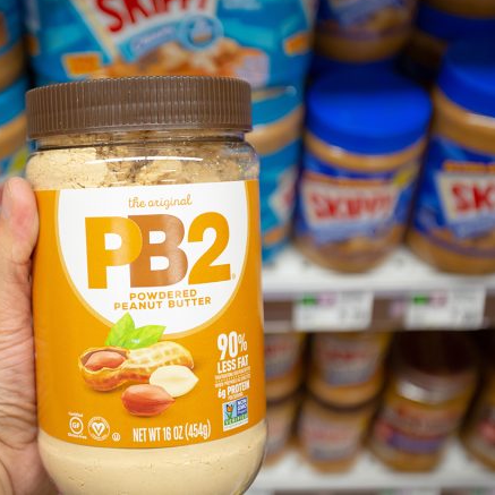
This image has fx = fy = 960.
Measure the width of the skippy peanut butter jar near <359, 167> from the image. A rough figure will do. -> Something like 7 centimeters.
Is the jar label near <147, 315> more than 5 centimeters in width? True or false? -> True.
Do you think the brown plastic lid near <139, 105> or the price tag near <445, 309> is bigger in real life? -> The brown plastic lid, in real size.
